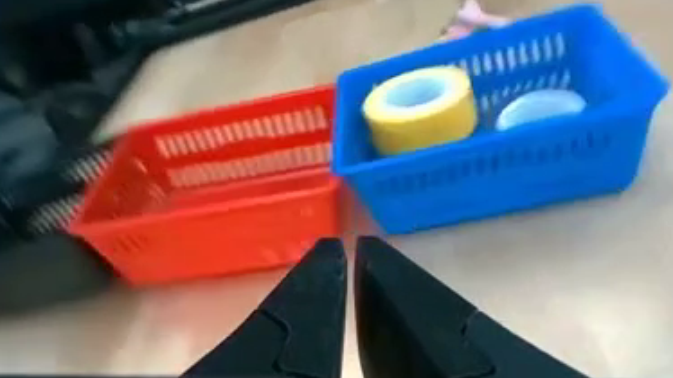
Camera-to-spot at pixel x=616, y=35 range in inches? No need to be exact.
The spot at pixel x=616, y=35 appears at a camera distance of 12 in.
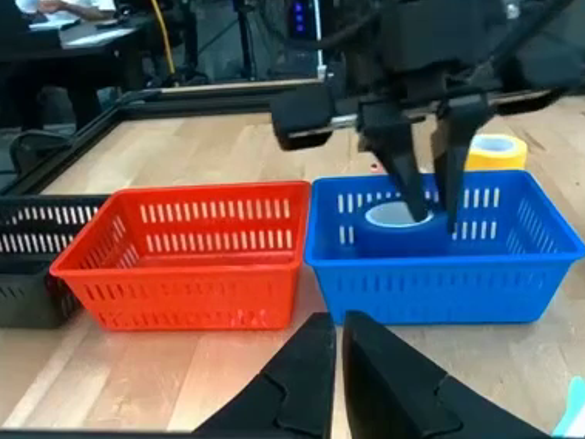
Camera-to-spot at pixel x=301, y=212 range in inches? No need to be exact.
The spot at pixel x=301, y=212 appears at a camera distance of 15 in.
